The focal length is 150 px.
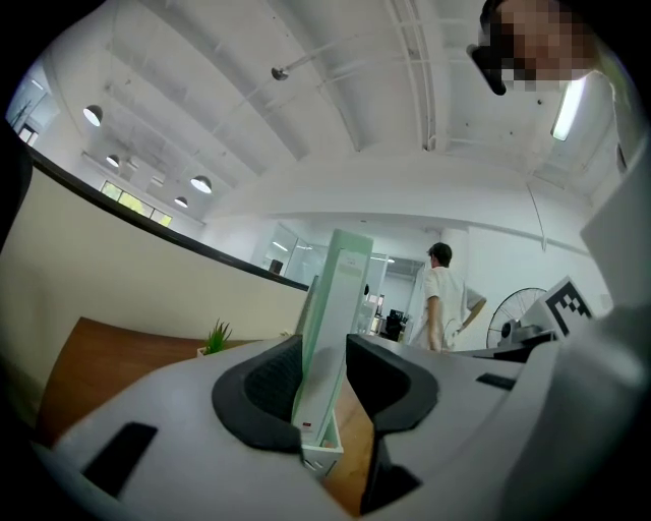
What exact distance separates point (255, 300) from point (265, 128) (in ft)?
11.469

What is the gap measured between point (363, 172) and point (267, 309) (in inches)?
93.63

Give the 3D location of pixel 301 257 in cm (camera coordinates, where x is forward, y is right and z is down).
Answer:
(463.8, -76.7, -6.5)

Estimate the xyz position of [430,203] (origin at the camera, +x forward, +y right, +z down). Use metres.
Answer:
(1.573, 1.246, -0.685)

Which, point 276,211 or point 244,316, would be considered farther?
point 276,211

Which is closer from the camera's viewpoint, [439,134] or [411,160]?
[439,134]

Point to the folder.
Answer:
[331, 326]

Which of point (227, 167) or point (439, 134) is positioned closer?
point (439, 134)

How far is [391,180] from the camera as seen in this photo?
1918mm

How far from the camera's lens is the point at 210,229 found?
4.731 meters

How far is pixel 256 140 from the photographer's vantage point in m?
2.743

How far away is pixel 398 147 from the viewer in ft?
6.731

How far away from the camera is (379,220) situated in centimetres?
200.2

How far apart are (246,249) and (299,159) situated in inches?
94.13

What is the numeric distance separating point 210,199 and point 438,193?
23.452 feet

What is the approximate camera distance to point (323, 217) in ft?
7.964

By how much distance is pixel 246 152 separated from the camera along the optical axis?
10.140ft

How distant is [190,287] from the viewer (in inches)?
14.55
